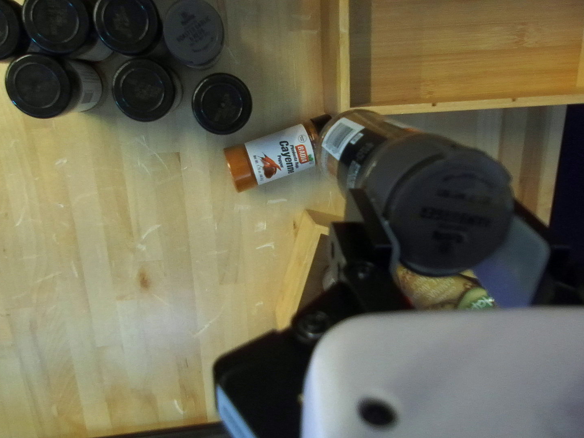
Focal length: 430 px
distance from camera to the surface at column 54, row 26 (cm): 27.0
measured depth of the surface at column 289, row 267 (cm): 46.2
the surface at column 559, row 327 distance from viewpoint (cm): 9.1
the surface at column 164, row 325 distance from viewpoint (cm): 46.7
